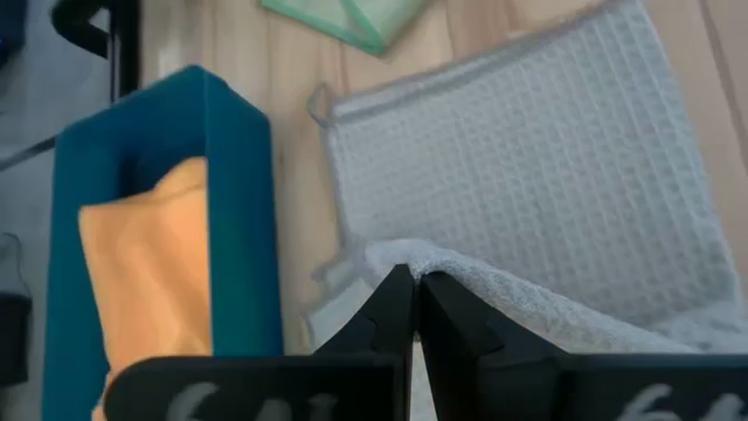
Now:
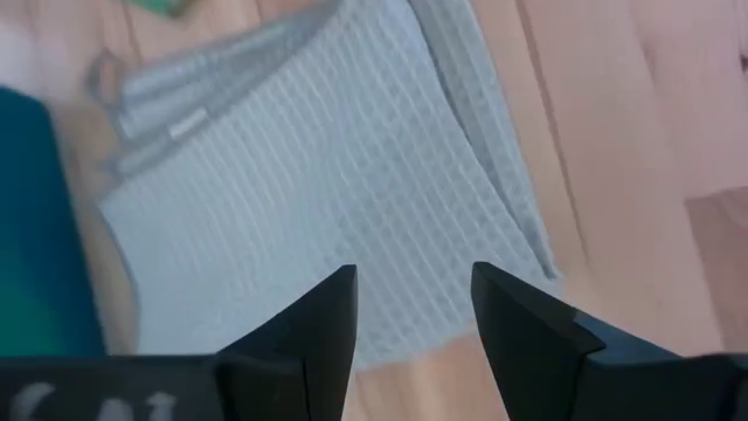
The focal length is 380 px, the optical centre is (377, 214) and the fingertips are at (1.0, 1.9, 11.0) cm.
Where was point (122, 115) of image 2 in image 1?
[329, 130]
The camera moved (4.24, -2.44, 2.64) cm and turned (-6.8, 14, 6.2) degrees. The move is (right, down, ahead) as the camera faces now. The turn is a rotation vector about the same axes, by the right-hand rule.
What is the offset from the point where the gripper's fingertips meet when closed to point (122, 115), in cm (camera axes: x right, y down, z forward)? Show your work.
In image 1: (329, 130)
Lens distortion: small
Without the rotation = (329, 130) rotated by (6.8, -14, -6.2) degrees = (213, 85)
Shift in x = 213 - 122 = 91 px
Pixels from centre = 213 - 377 = -164 px
Depth = (focal length · move right - pixels from centre · move ahead) / shift = (380 · 4.24 - (-164) · 2.64) / 91 = (1611.2 - (-432.96)) / 91 = 2044.16 / 91 = 22.5 cm
Right of the camera ≈ -15.4 cm
Down from the camera ≈ -5.9 cm
From the fingertips = (right, down, depth) - fingertips = (-15.4, -5.9, 22.5) - (1.0, 1.9, 11.0) = (-16.4, -7.8, 11.5) cm
Between the fingers? no
